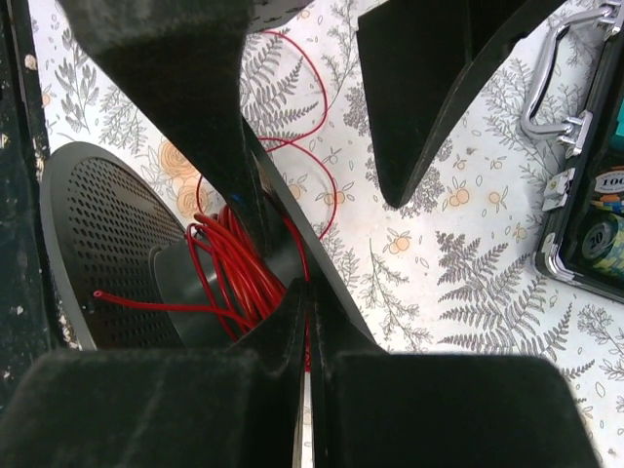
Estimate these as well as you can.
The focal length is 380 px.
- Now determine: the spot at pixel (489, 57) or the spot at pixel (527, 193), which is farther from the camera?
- The spot at pixel (527, 193) is the more distant one.
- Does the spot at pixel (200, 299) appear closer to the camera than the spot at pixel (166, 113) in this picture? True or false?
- false
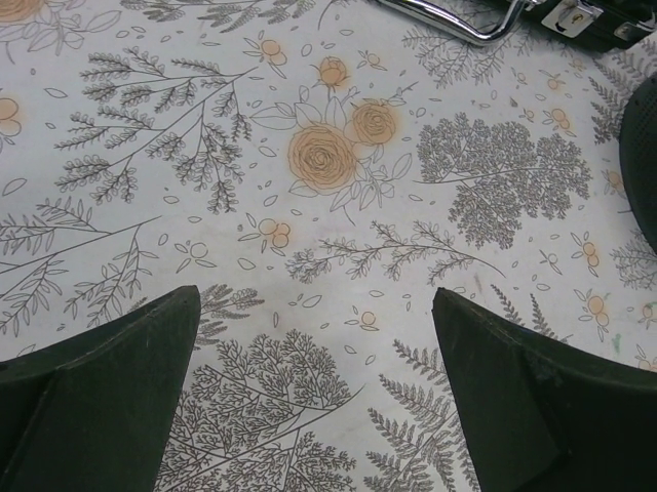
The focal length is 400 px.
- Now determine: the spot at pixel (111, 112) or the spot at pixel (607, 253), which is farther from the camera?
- The spot at pixel (607, 253) is the more distant one.
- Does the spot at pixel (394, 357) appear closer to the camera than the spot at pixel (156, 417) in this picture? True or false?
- false
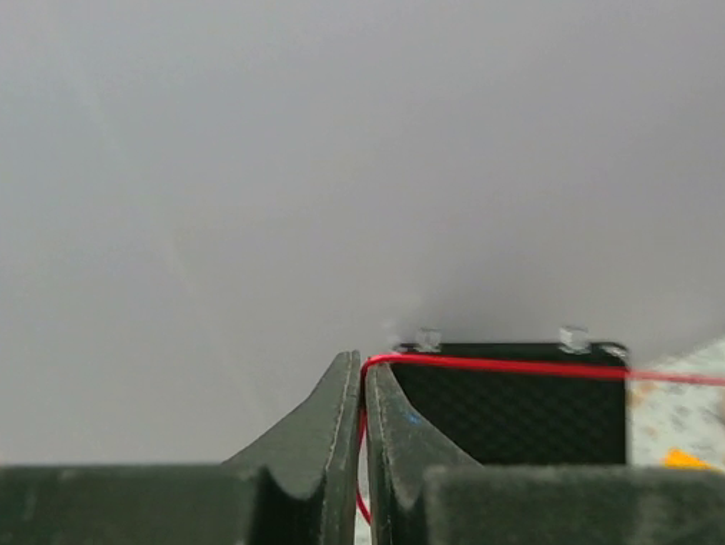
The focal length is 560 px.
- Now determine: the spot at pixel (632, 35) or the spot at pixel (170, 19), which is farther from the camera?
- The spot at pixel (632, 35) is the more distant one.
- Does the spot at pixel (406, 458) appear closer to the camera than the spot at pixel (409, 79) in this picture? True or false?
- true
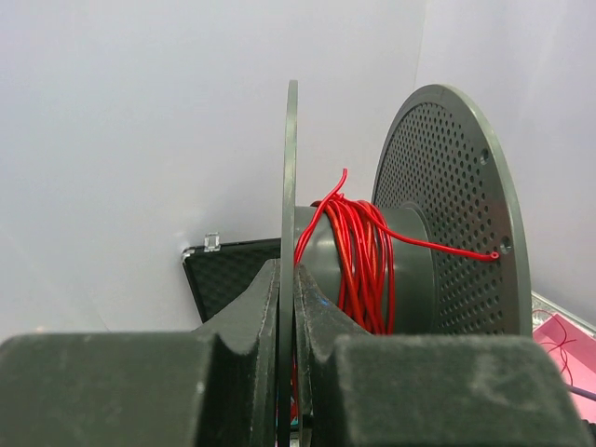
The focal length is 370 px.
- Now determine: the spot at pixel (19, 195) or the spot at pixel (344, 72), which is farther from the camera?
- The spot at pixel (344, 72) is the more distant one.
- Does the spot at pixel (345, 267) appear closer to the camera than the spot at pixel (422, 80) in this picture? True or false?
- true
